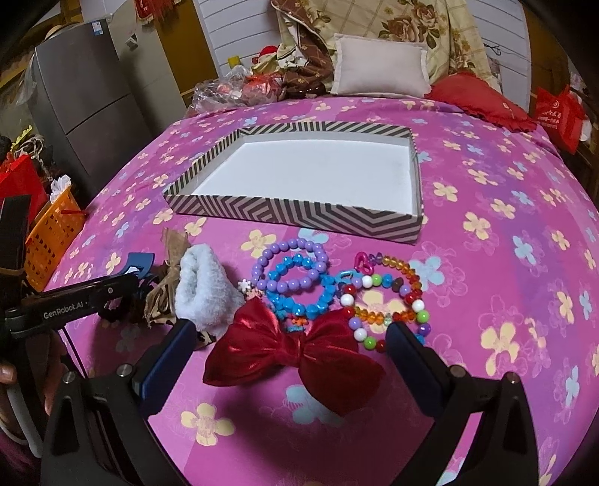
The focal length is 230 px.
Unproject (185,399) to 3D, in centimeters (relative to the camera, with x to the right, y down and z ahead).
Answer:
(-8.4, 11.7, 14.6)

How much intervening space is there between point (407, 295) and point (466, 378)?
106 millimetres

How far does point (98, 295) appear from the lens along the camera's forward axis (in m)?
0.133

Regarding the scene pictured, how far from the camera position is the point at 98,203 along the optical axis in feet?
1.661

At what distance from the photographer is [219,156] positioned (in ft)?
1.242

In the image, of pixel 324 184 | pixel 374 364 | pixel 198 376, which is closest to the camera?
pixel 374 364

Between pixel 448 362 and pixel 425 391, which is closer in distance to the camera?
pixel 425 391

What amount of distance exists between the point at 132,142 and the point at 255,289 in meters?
1.502

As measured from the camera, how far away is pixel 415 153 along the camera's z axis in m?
0.233

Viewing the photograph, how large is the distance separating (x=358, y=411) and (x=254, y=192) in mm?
278

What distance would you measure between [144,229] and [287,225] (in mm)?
245

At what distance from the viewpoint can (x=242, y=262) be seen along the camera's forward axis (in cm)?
22.7

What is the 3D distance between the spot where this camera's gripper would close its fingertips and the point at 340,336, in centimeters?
4.3

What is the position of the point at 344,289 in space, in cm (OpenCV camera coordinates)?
(4.2, 2.6, 16.8)

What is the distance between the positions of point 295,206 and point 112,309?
0.805 feet

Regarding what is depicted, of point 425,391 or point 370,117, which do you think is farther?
point 370,117

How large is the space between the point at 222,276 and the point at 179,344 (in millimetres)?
81

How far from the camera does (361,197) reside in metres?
0.251

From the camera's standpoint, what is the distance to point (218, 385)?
0.395 ft

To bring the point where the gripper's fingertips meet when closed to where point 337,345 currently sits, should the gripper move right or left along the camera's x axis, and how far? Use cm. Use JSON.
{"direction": "right", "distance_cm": 3.1}

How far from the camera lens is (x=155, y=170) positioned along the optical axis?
50.4 cm

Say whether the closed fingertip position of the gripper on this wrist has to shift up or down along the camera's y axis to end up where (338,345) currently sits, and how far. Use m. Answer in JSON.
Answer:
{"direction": "down", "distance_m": 0.023}

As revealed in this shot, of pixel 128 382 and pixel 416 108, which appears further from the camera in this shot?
pixel 416 108

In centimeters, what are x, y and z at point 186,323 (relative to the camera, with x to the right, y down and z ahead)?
(-4.9, 3.2, 9.8)

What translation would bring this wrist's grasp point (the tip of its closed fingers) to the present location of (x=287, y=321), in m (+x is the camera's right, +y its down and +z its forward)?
(-0.002, 0.014, 0.043)

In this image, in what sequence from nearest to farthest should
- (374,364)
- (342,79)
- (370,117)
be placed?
(374,364) → (370,117) → (342,79)

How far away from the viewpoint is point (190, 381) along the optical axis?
0.156 meters
